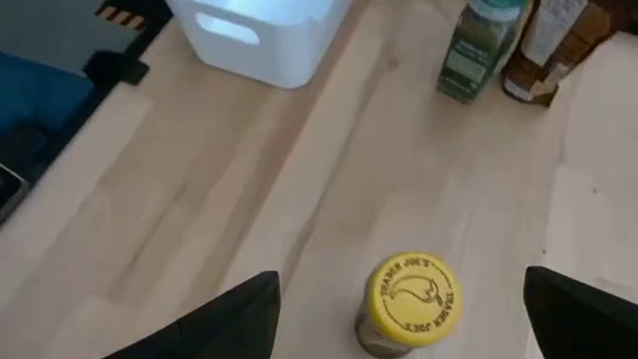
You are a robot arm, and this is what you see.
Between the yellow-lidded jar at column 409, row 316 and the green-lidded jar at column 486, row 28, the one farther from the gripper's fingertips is the green-lidded jar.
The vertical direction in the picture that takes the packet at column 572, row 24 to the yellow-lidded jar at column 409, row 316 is down.
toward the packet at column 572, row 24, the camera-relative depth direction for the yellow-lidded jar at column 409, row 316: farther
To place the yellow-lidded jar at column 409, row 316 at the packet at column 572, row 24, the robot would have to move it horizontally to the right in the image.
